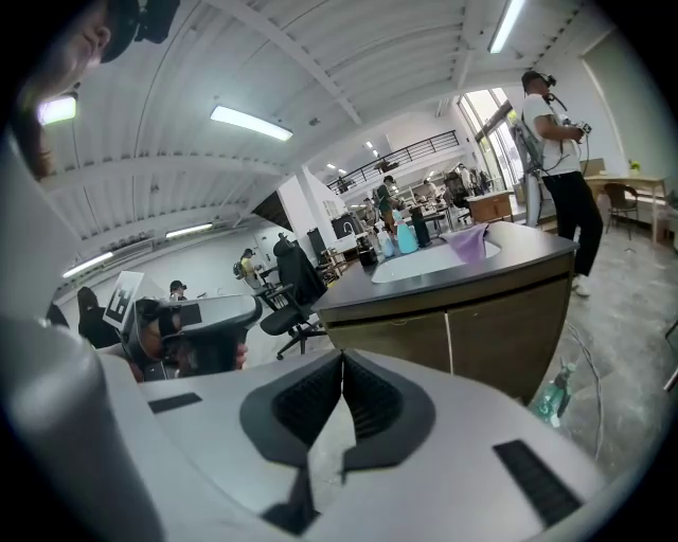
Input: Which is further into the scene, the spot at column 338, row 145 or the spot at column 320, row 251?
Output: The spot at column 320, row 251
Input: Out of the spot at column 273, row 319 and the spot at column 320, row 309, which one is the farther away?
Output: The spot at column 273, row 319
Input: What's the depth to the spot at column 436, row 259?
Output: 0.64 m
